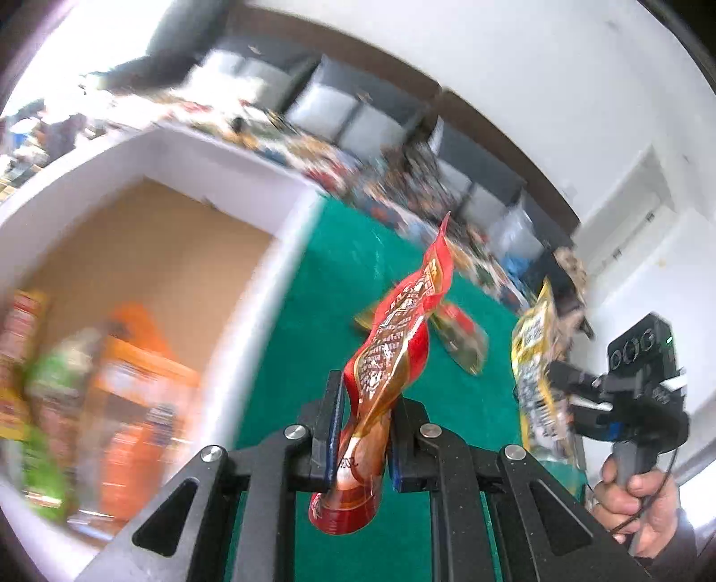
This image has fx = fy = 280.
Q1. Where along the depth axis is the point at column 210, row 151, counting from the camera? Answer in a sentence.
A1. The camera is 11 inches from the point at column 210, row 151.

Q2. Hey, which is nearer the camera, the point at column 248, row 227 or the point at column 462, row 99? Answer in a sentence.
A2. That would be the point at column 248, row 227.

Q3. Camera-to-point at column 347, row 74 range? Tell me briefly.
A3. Approximately 38 inches.

